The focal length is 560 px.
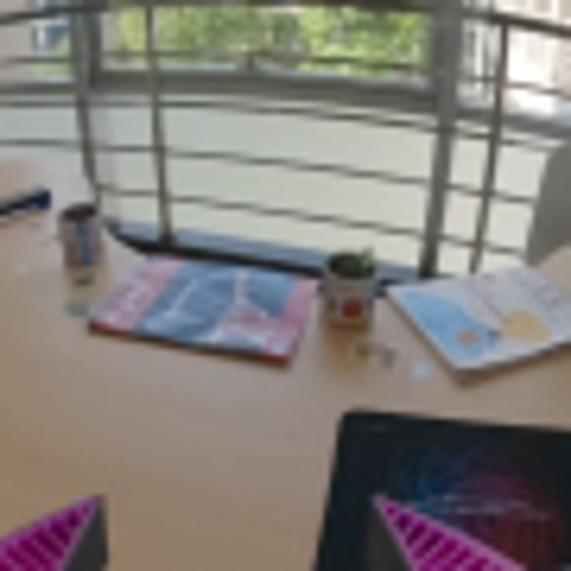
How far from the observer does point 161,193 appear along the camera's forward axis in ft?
7.537

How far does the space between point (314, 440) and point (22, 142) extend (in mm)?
2498

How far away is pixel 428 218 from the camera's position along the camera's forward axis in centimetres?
202.9

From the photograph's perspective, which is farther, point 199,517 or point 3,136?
point 3,136

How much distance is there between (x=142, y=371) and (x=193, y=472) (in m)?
0.173

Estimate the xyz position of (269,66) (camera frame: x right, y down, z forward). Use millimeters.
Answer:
(-47, -820, 1971)

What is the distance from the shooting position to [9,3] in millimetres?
2330

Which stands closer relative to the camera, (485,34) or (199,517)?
(199,517)

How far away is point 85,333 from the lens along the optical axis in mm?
703

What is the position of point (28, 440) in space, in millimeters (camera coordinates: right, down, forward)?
(-272, 166, 532)

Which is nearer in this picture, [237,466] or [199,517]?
[199,517]

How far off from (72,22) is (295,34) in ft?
3.244

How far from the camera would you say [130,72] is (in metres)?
2.176

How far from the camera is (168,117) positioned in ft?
7.090

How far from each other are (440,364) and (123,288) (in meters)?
0.461

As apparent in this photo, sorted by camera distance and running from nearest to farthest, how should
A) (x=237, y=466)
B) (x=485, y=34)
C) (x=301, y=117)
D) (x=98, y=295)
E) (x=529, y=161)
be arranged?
(x=237, y=466) → (x=98, y=295) → (x=485, y=34) → (x=529, y=161) → (x=301, y=117)

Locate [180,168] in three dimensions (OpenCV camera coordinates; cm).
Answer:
(-43.0, -49.3, 225.4)

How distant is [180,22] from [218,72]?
256mm

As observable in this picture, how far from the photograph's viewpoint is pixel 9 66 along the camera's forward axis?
7.571 feet

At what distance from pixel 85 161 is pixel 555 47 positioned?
6.634 ft

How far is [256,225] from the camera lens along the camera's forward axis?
7.506 feet

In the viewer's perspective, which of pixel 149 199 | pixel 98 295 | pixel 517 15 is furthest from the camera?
pixel 149 199

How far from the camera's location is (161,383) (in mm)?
626
